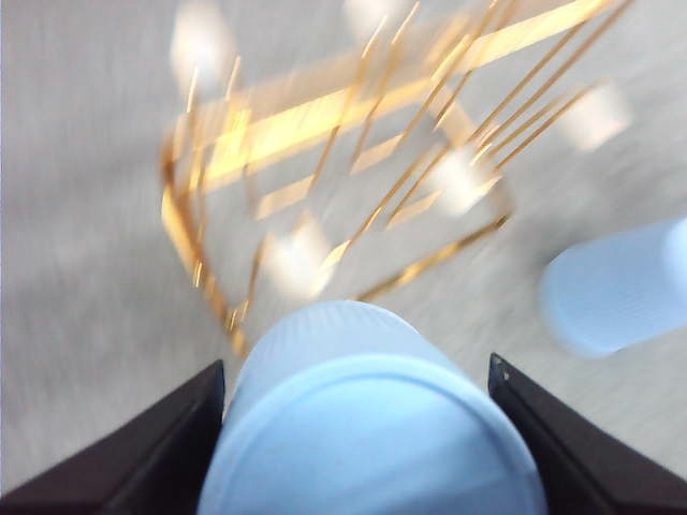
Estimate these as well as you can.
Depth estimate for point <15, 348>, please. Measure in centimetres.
31 centimetres
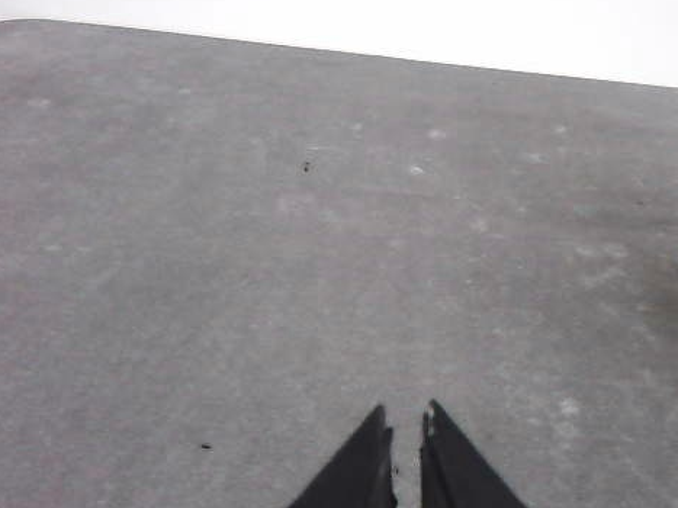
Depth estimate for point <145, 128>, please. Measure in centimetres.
51 centimetres
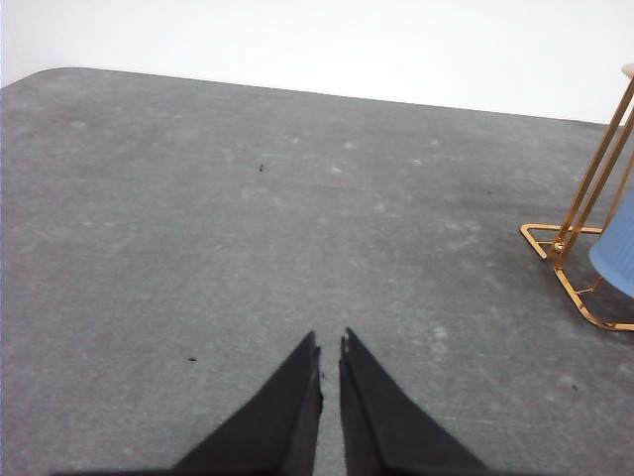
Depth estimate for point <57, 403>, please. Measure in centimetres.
22 centimetres
